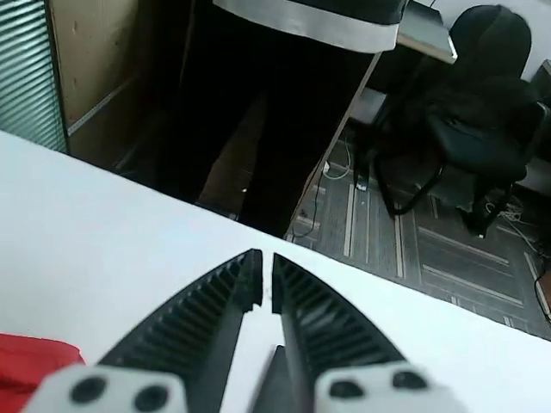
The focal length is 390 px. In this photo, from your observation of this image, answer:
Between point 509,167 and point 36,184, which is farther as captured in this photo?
point 509,167

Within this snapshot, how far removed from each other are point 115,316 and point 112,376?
1.138 ft

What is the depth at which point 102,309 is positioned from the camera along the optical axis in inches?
15.20

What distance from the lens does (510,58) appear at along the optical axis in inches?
69.02

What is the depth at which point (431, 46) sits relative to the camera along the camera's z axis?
1.437 meters

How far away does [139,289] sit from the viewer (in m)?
0.412

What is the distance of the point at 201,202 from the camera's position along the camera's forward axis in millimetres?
1560

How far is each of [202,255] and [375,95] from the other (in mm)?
1793

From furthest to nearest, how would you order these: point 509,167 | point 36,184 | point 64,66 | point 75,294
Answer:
point 509,167, point 64,66, point 36,184, point 75,294

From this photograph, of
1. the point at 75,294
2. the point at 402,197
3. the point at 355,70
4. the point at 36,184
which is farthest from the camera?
the point at 402,197

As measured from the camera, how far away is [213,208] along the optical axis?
5.131 feet

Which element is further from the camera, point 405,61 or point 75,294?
point 405,61

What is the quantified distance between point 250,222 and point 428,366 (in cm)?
84.9

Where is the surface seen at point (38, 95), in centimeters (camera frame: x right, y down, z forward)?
(-66.9, -30.4, 105.8)

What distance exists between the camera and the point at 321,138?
0.968m

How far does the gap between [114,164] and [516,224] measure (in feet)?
6.713

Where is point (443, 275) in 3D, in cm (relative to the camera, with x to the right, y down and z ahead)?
(67.9, 29.4, 166.0)

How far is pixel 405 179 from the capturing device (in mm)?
2046

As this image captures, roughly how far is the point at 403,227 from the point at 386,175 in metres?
0.339

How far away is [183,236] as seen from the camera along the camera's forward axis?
47.8cm

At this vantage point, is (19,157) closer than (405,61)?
Yes

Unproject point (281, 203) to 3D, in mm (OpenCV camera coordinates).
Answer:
(-10, -10, 1150)

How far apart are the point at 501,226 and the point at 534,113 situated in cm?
61.5
